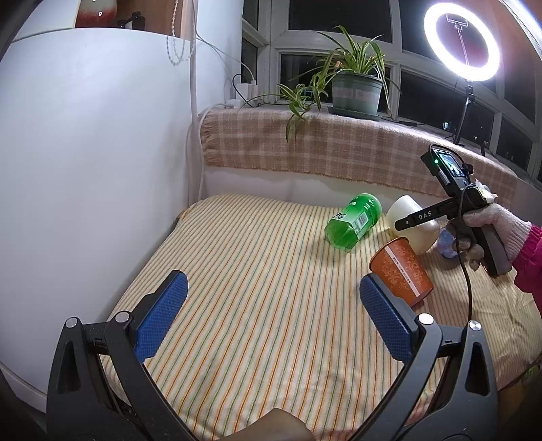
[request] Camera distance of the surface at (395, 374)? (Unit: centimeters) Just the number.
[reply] 14.7
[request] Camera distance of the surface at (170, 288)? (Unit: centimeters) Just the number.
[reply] 8.7
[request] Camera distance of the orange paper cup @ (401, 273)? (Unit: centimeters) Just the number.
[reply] 21.6
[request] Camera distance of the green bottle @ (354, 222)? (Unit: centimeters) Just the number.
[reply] 30.5
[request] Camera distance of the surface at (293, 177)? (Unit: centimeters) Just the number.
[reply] 47.1
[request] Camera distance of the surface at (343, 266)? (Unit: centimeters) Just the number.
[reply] 29.9
